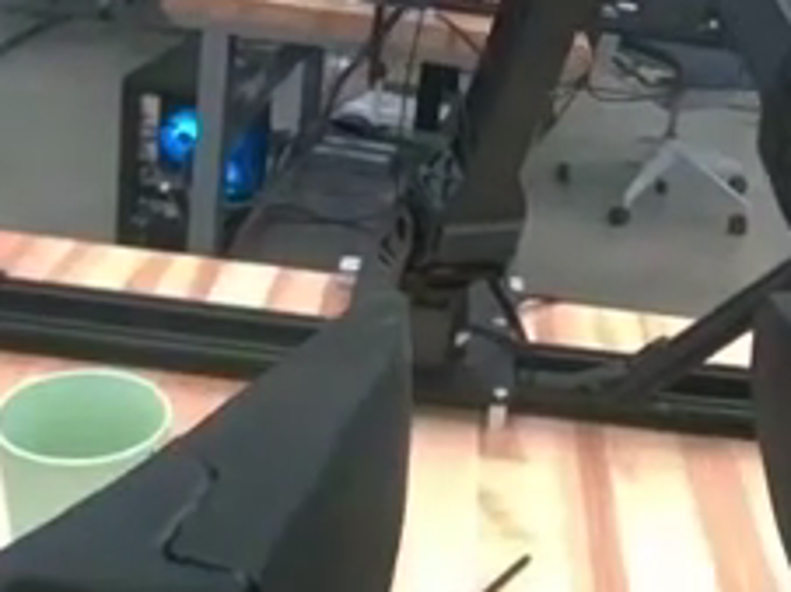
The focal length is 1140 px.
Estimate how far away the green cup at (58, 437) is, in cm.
52.8
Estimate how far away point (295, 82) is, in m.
3.081
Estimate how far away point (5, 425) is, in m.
0.524
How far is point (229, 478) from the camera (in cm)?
6.6
